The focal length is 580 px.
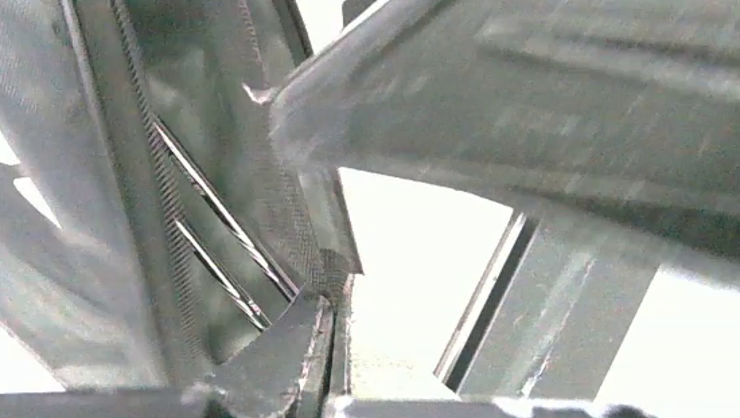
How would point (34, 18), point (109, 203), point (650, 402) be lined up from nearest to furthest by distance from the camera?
point (34, 18) → point (109, 203) → point (650, 402)

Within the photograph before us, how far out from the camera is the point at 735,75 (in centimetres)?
7.3

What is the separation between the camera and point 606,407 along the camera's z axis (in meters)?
0.034

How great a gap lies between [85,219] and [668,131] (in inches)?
9.08

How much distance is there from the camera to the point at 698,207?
81mm

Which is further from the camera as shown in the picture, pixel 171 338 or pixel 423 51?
pixel 171 338

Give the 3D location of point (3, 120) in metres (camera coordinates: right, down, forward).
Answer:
(-0.143, -0.035, 0.224)

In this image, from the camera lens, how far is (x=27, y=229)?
238 millimetres

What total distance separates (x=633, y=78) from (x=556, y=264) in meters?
0.350

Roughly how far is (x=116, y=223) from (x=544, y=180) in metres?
0.209

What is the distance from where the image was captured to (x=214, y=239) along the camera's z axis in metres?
0.282

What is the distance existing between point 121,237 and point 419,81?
0.202m

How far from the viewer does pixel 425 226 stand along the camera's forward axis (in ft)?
1.154

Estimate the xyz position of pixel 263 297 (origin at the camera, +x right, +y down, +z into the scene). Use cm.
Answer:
(-5.6, 4.6, 30.1)

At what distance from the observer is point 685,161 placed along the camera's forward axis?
8.0cm

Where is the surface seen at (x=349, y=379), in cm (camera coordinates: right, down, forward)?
(-0.3, 2.4, 8.1)

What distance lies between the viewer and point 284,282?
304mm

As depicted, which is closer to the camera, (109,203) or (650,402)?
(109,203)

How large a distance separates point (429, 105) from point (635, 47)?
29 mm

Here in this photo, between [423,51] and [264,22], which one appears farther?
[264,22]

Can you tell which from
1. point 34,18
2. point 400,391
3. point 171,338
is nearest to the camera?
point 400,391

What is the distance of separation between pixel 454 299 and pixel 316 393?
0.305 meters

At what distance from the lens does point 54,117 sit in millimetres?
230
